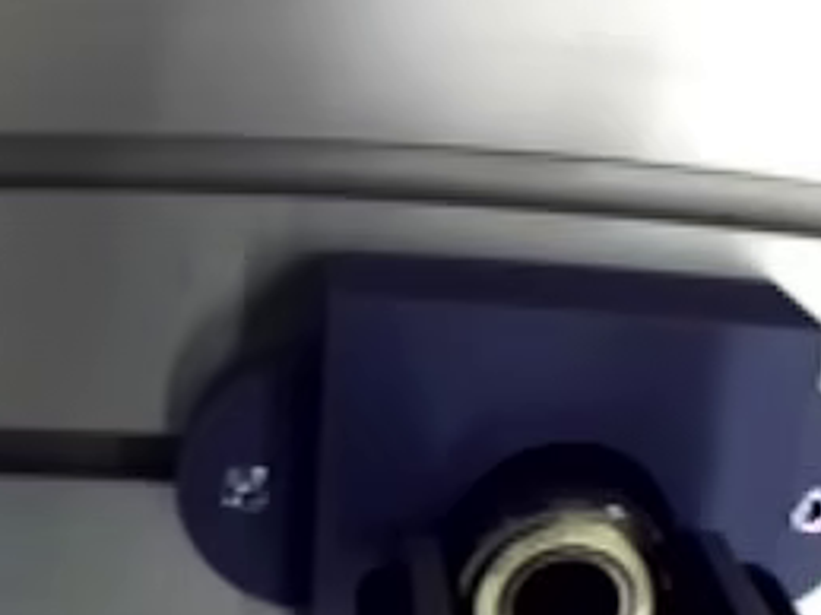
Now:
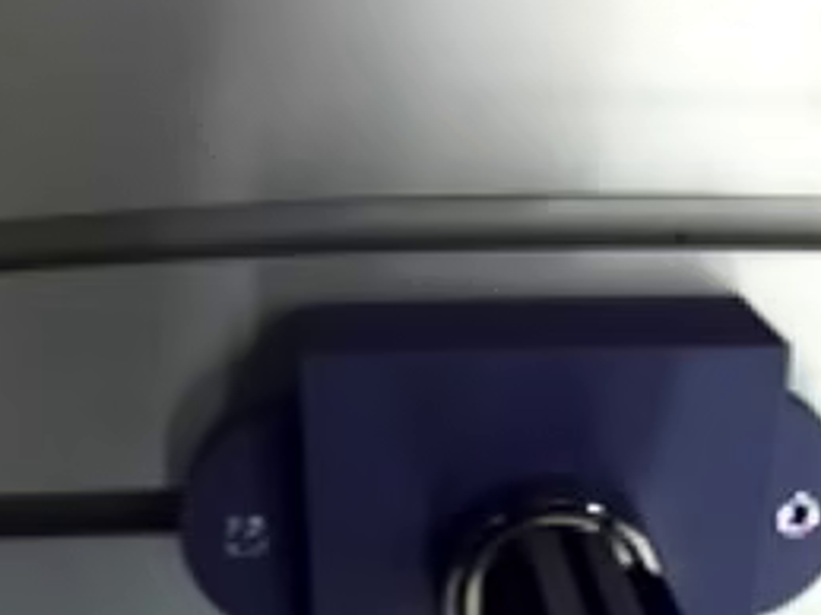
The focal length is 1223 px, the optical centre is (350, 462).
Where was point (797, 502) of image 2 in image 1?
[814, 498]
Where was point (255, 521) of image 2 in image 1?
[258, 474]
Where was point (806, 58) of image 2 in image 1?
out of view
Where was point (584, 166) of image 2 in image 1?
[640, 134]
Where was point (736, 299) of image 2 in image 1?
[776, 287]
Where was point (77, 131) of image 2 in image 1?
[120, 46]
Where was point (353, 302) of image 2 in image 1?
[392, 252]
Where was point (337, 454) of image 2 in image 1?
[370, 406]
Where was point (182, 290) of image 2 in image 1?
[213, 224]
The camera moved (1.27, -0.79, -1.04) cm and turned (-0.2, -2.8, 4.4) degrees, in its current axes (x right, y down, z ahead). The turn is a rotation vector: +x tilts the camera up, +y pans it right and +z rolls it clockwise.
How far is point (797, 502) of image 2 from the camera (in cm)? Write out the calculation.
Same point in image 1: (814, 498)
Lens distortion: too large to triangulate
Depth by eye ≈ 20.3 cm
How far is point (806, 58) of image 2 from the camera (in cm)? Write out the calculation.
Same point in image 1: out of view, so can't triangulate
Depth by eye ≈ 18.1 cm
